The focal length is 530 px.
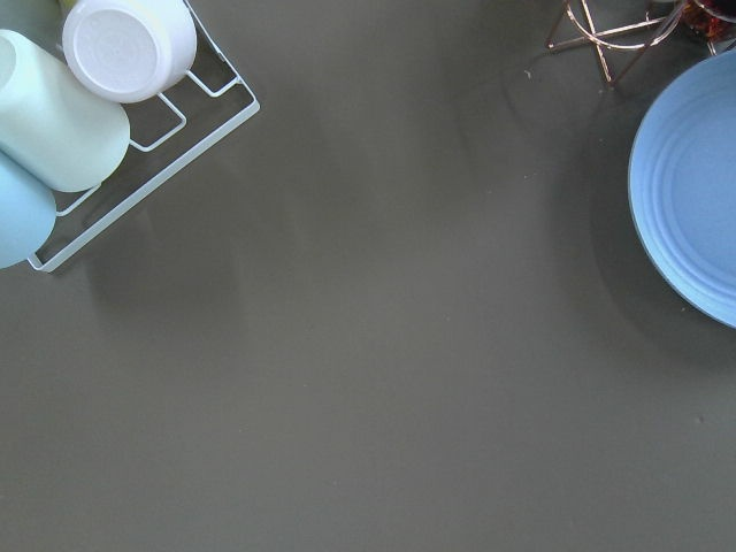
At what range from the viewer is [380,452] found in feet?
1.373

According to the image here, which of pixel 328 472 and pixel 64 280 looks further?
pixel 64 280

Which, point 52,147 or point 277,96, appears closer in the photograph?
point 52,147

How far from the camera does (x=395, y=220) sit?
1.439ft

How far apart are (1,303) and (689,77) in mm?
586

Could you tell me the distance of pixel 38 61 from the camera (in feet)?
1.006

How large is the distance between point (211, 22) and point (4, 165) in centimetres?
22.4

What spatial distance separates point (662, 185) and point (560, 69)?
0.415 ft

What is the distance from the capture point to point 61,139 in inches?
12.95

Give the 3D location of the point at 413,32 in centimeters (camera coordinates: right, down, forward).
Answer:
(3.8, -21.0, 45.5)

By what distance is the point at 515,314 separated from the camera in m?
0.424

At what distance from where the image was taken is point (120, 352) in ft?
1.442

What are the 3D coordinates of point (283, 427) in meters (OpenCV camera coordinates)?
(-0.068, 0.118, 0.425)

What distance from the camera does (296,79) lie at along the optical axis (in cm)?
45.7

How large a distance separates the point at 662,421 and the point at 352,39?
398 mm

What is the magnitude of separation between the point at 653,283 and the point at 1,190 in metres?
0.464

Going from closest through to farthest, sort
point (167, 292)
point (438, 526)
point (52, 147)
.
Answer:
point (52, 147) < point (438, 526) < point (167, 292)

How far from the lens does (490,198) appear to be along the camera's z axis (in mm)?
436

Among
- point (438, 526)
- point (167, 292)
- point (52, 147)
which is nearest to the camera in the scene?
point (52, 147)

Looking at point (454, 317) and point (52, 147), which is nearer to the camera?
point (52, 147)

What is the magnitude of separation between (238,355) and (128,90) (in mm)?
214

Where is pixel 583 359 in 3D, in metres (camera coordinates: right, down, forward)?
(0.168, 0.063, 0.418)

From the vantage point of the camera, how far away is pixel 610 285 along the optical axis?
1.389 feet
